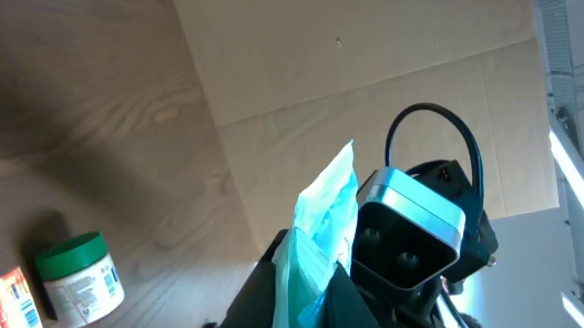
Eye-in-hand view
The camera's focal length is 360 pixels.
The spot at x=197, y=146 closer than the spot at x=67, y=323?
no
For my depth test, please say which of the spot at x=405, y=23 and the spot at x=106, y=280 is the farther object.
spot at x=405, y=23
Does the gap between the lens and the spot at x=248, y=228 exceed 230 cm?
no
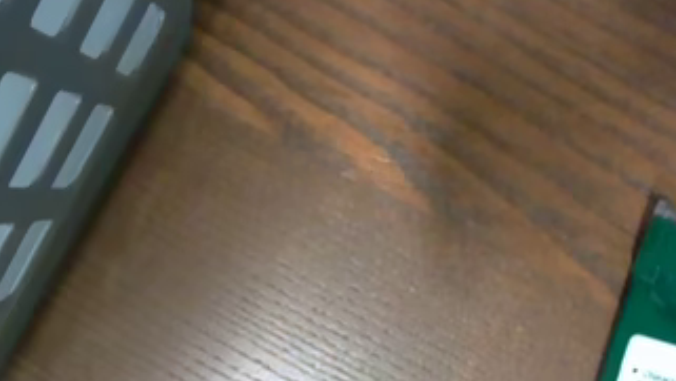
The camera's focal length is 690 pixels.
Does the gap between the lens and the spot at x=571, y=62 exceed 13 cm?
yes
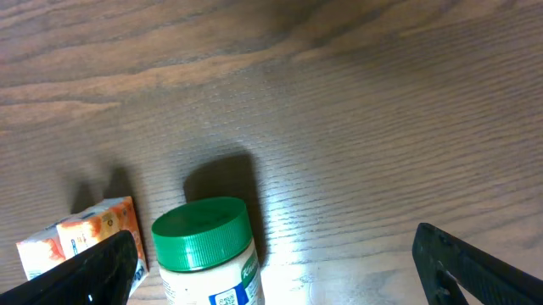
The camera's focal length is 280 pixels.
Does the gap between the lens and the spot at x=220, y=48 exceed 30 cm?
no
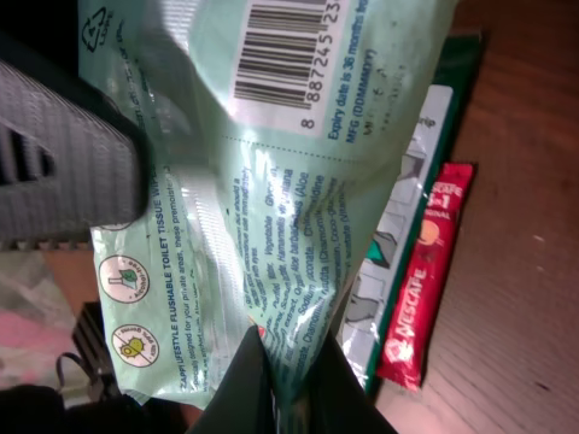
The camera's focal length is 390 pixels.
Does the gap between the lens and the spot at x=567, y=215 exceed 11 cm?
yes
